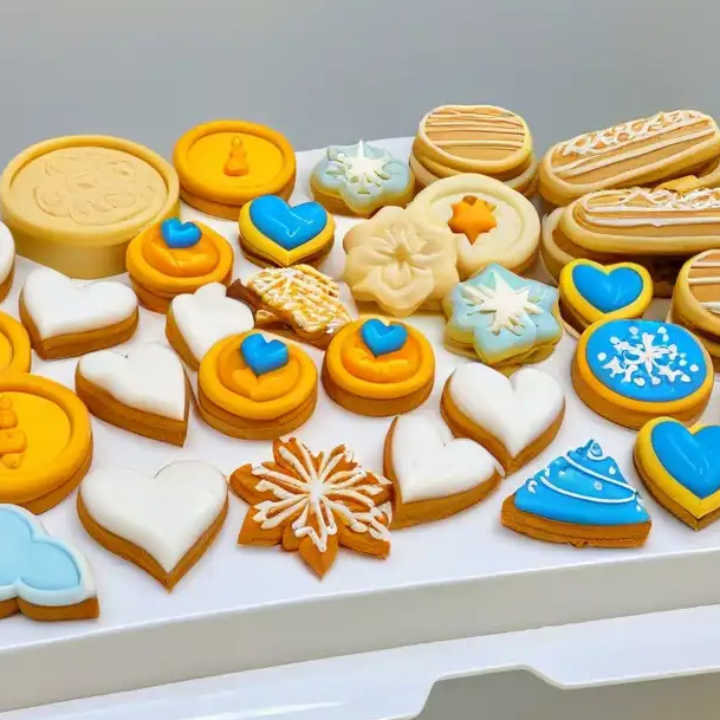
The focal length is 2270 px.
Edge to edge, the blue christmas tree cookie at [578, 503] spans 2 inches.
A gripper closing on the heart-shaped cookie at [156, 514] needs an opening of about 2 inches.
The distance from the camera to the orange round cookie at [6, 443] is 34 inches.
